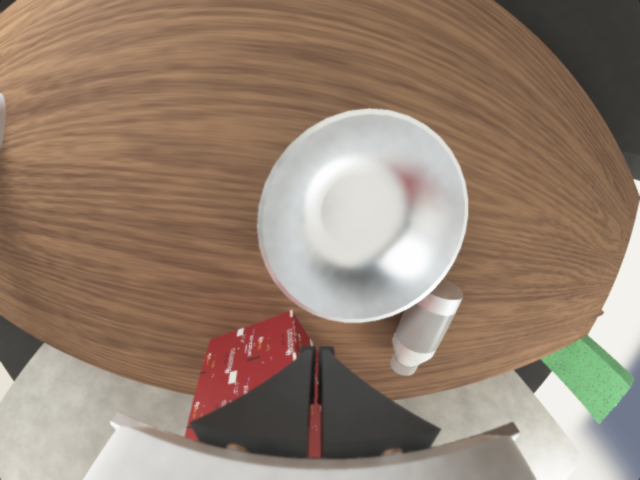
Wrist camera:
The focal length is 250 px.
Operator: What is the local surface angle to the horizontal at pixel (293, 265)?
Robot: About 58°
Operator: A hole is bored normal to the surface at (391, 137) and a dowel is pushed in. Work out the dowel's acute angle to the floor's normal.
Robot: About 56°
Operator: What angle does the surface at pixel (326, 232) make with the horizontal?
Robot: About 3°
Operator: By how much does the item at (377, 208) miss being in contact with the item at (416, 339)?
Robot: About 0.015 meters
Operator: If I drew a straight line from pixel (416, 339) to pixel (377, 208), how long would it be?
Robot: About 0.119 meters
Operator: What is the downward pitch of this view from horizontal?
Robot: About 68°
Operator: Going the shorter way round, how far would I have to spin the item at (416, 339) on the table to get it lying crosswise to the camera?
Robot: About 80°
